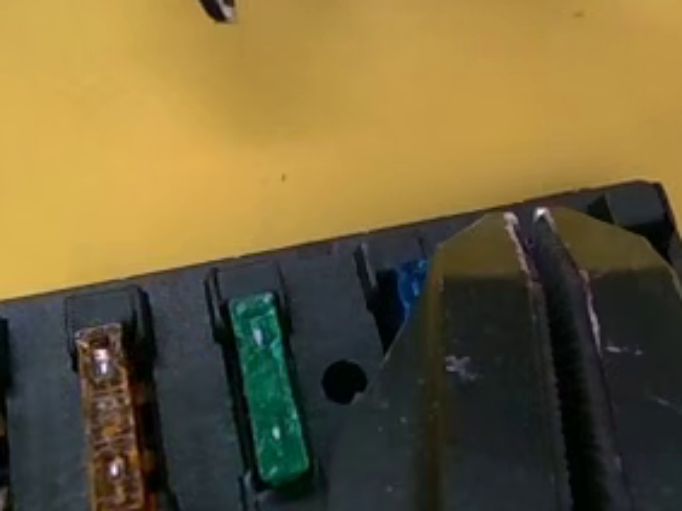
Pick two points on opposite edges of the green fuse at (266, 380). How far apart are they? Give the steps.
True size ~ 2.1 cm
Opposite edges: (250, 298), (287, 482)
Size in the image = sqrt((287 - 250)**2 + (482 - 298)**2) = 188 px
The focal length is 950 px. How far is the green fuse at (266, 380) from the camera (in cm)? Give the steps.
Depth = focal length * true size / size in the image = 950 * 2.1 / 188 = 10.6 cm
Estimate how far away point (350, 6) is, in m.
0.153
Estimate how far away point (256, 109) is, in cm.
14.6
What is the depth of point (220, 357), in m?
0.108
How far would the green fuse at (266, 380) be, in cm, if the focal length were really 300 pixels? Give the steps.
Depth = focal length * true size / size in the image = 300 * 2.1 / 188 = 3.4 cm
